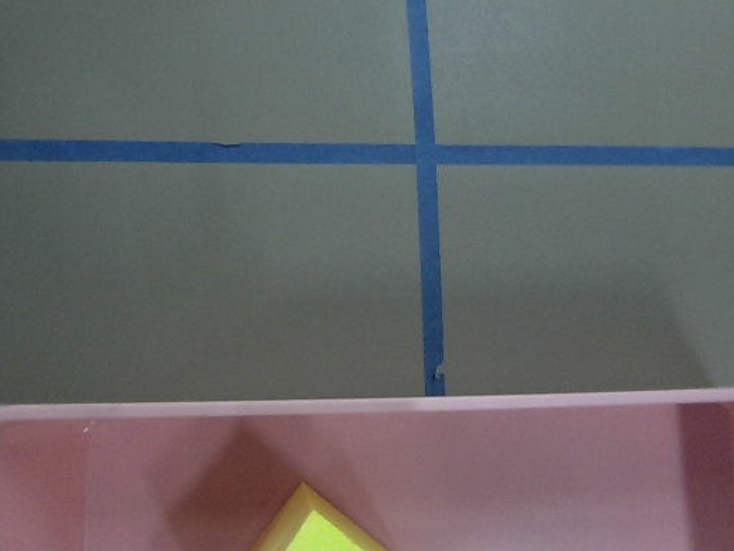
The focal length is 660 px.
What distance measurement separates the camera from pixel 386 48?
0.337 metres

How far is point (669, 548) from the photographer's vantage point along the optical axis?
32.5 cm

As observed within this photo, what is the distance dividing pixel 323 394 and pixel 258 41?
0.178m

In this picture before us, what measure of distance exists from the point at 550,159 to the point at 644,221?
0.193ft

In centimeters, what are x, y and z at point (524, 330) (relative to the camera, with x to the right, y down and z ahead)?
(7.8, 2.7, 33.1)

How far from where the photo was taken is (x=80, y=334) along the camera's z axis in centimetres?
29.9

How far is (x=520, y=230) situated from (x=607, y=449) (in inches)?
4.53

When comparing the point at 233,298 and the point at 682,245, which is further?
the point at 682,245

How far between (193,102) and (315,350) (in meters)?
0.135

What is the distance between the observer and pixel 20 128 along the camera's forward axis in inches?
12.01

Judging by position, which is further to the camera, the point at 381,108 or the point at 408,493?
the point at 381,108

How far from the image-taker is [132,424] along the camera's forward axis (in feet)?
0.968

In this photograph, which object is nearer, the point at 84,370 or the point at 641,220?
the point at 84,370

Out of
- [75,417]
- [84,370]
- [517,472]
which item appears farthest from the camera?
[517,472]

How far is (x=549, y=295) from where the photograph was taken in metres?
0.335

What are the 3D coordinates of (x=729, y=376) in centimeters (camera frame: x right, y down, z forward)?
(18.5, 5.1, 34.4)

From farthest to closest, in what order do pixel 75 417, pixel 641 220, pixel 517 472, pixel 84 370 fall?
1. pixel 641 220
2. pixel 517 472
3. pixel 84 370
4. pixel 75 417

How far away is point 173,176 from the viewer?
313 millimetres

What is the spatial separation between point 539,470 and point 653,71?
0.720ft

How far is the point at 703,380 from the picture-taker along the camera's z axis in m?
0.342

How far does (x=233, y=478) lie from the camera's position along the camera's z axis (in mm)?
299

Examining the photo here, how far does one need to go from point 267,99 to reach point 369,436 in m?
0.172

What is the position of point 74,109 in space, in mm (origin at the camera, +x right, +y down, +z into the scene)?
(-141, -80, 310)
